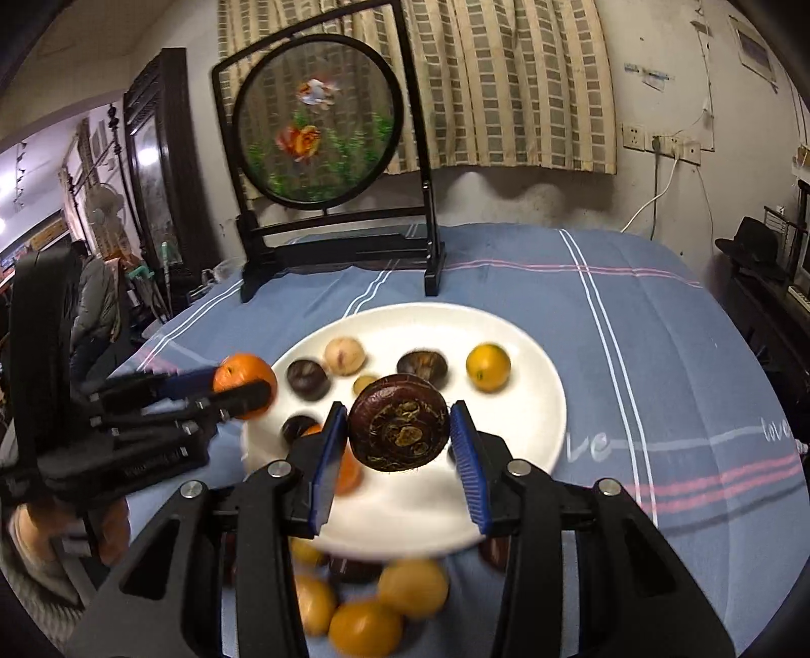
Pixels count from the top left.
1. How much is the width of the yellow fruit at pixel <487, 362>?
3.6 centimeters
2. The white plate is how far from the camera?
17.8 centimeters
